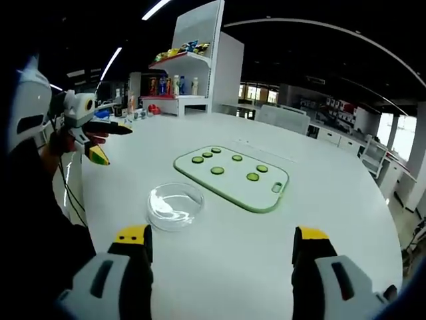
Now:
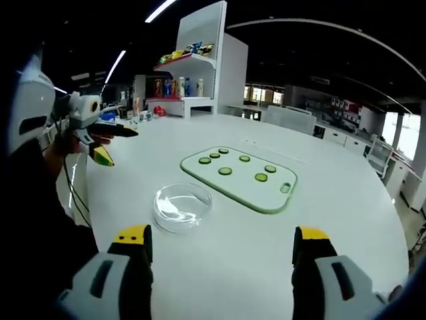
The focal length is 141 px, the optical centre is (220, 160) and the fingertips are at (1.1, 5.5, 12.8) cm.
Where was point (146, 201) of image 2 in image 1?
[141, 200]
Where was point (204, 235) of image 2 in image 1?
[198, 234]
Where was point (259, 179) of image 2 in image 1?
[250, 179]
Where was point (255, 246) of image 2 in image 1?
[246, 244]
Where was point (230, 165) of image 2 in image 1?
[222, 164]
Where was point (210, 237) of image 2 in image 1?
[203, 235]
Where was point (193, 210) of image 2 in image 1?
[186, 209]
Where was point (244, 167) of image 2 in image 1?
[236, 167]
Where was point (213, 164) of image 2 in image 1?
[205, 163]
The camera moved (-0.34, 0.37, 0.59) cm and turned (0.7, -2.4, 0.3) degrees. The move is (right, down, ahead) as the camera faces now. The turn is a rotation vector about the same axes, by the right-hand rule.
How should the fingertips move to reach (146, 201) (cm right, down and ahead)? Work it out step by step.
Match in image 1: (141, 200)
Lens distortion: too large to triangulate
Depth by eye ≈ 23.8 cm
Right of the camera ≈ -14.4 cm
Down from the camera ≈ 8.0 cm
Offset = (right, down, depth) − fingertips = (-14.4, 8.0, 23.8) − (1.1, 5.5, 12.8) = (-15.5, 2.5, 11.0) cm
If I closed now, would that point be between the fingertips? no
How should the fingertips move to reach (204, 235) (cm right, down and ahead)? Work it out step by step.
Match in image 1: (198, 234)
Lens distortion: too large to triangulate
Depth by eye ≈ 19.0 cm
Right of the camera ≈ -2.5 cm
Down from the camera ≈ 11.2 cm
Offset = (right, down, depth) − fingertips = (-2.5, 11.2, 19.0) − (1.1, 5.5, 12.8) = (-3.6, 5.7, 6.2) cm
If I closed now, would that point be between the fingertips? no
